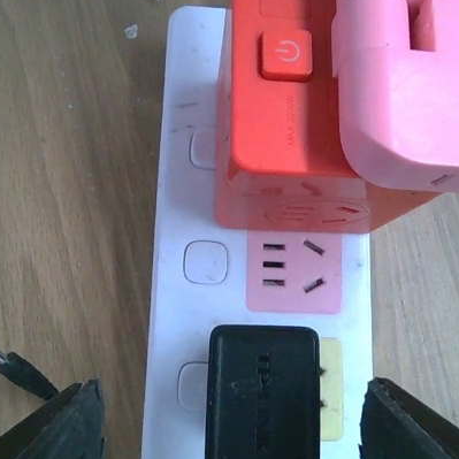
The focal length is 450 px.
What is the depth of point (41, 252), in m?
0.18
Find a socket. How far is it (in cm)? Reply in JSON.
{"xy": [295, 268], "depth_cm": 16.0}
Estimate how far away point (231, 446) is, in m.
0.10
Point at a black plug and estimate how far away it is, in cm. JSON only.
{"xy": [261, 437], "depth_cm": 10.0}
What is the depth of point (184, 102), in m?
0.17
